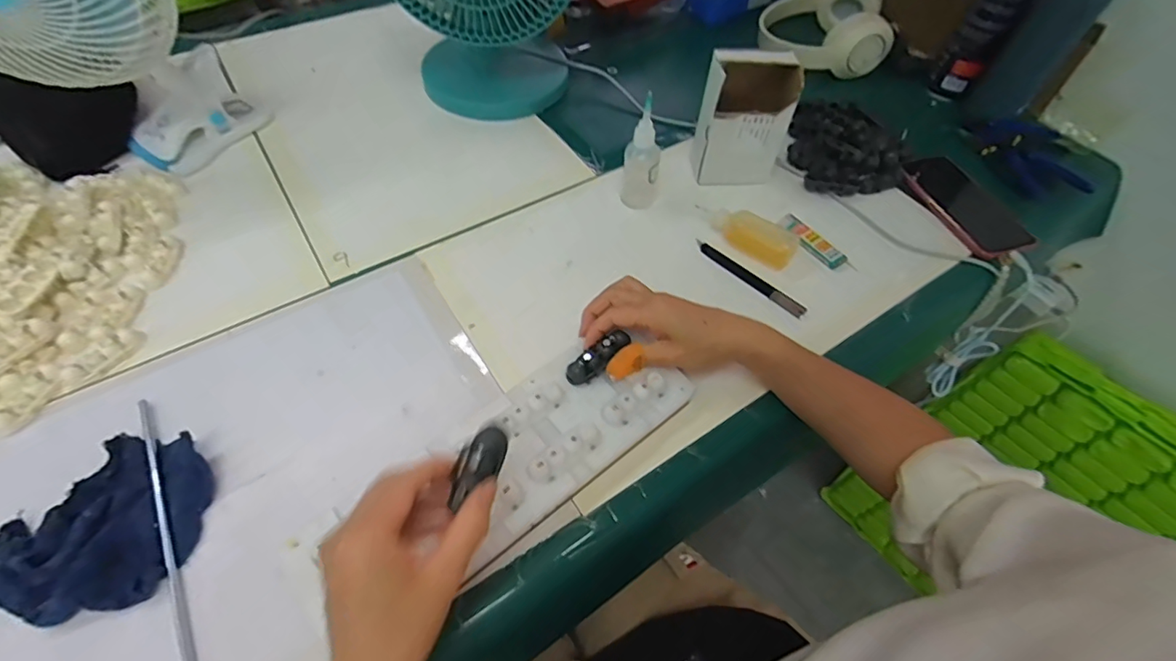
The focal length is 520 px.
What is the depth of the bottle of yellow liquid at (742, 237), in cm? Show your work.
Opposite edges: (695, 205), (792, 258)
True size ≈ 11.9 cm
Size in the image = √((792 − 695)² + (258 − 205)²) = 111 px
Distance from the camera = focal length × true size ÷ size in the image = 520 × 11.9 ÷ 111 = 55.7 cm
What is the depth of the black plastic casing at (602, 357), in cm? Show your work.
Opposite edges: (569, 383), (625, 332)
True size ≈ 6.4 cm
Size in the image = √((625 − 569)² + (383 − 332)²) = 76 px
Distance from the camera = focal length × true size ÷ size in the image = 520 × 6.4 ÷ 76 = 43.8 cm
